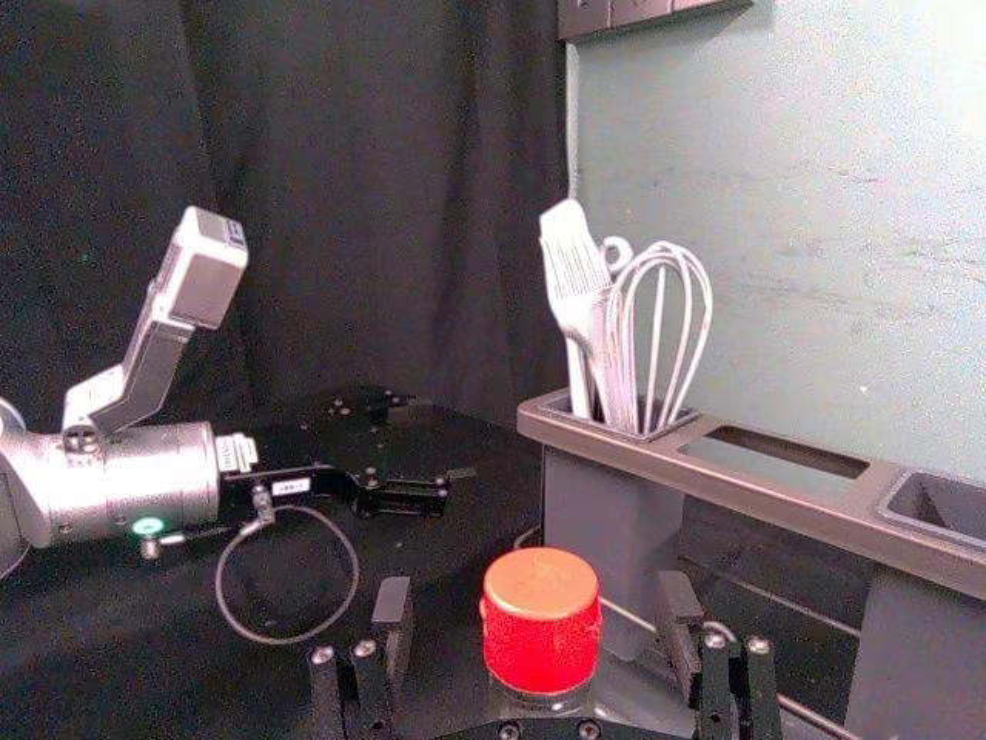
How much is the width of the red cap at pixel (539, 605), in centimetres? Just about 2.9 cm.
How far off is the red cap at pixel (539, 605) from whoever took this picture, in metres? Around 0.142 m.
